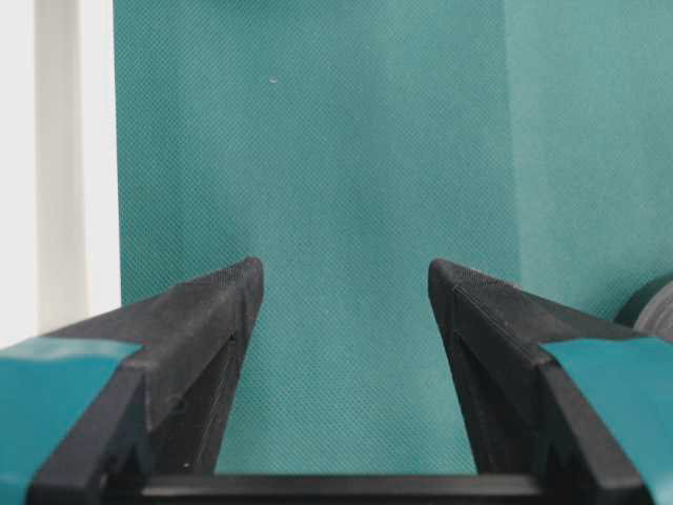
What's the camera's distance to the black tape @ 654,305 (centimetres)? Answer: From where the picture was taken, the black tape @ 654,305 is about 21.8 centimetres away.
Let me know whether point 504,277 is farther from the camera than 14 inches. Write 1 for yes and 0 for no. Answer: 0
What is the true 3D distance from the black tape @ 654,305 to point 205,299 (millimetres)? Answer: A string stretched from the black tape @ 654,305 to point 205,299 would measure 159 millimetres.
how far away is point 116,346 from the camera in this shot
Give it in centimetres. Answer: Seen from the camera, point 116,346 lies at a depth of 10.1 centimetres.
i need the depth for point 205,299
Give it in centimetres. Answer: Along the camera's viewing axis, point 205,299 is 12.7 centimetres out.
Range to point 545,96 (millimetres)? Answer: Point 545,96 lies at roughly 243 millimetres from the camera.
